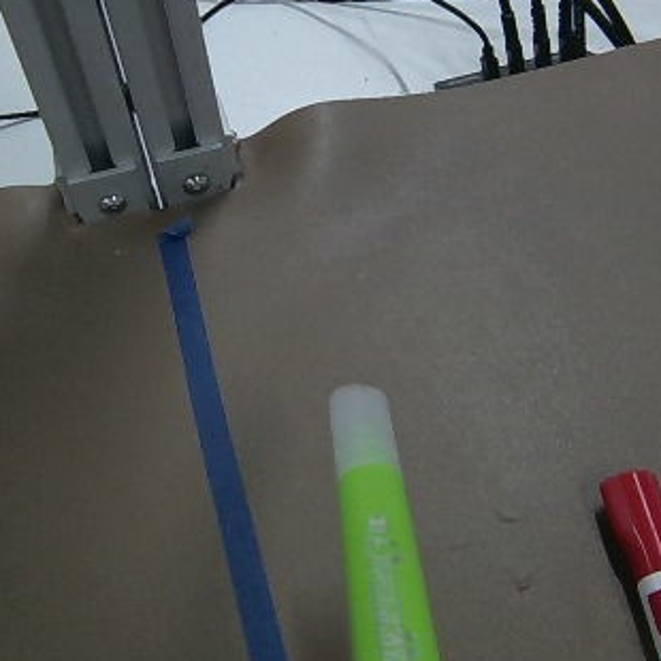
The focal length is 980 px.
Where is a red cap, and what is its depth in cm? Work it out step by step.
Position in the image: (636, 506)
Endpoints: (624, 474), (658, 570)
Span in pixels = √((658 − 624)² + (570 − 474)²) = 102 px
Physical span ≈ 2.9 cm
Depth = focal length × physical span / span in pixels = 980 × 2.9 / 102 = 27.9 cm
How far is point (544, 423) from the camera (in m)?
0.314
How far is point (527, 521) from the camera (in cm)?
29.3
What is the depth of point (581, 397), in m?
0.320
